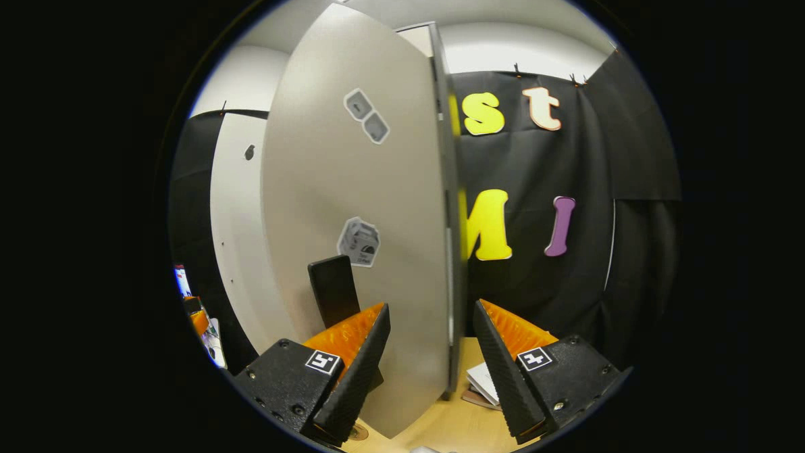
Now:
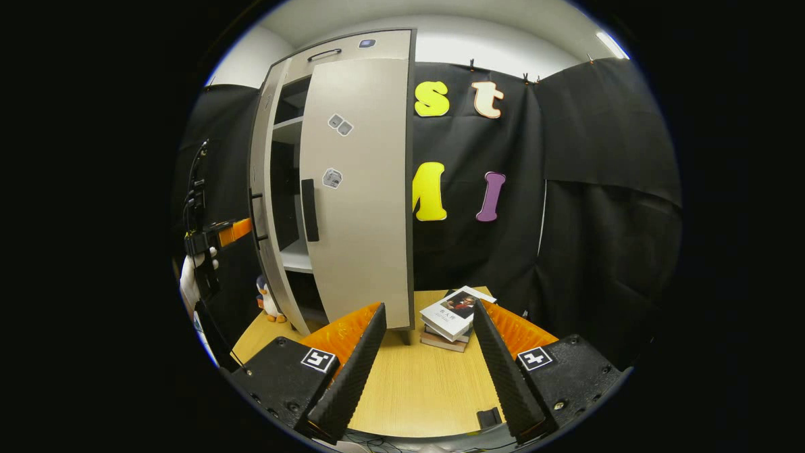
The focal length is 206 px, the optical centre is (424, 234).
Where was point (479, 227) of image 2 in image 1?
[546, 263]
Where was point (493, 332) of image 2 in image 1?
on the gripper
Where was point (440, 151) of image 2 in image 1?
[501, 176]
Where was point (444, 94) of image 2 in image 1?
[496, 106]
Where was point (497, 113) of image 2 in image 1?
[557, 123]
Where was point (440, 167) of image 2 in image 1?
[503, 195]
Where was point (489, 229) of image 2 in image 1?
[557, 264]
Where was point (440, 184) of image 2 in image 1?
[504, 216]
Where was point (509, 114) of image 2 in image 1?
[569, 124]
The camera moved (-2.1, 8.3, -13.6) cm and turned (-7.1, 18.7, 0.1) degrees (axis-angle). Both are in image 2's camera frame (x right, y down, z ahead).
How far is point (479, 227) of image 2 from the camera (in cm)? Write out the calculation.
Match in image 1: (546, 263)
Lens distortion: too large to triangulate
Depth by eye ~ 106.0 cm
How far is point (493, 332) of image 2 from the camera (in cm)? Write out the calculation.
Match in image 1: it moves with the camera, so can't triangulate
Depth by eye ~ 9.9 cm
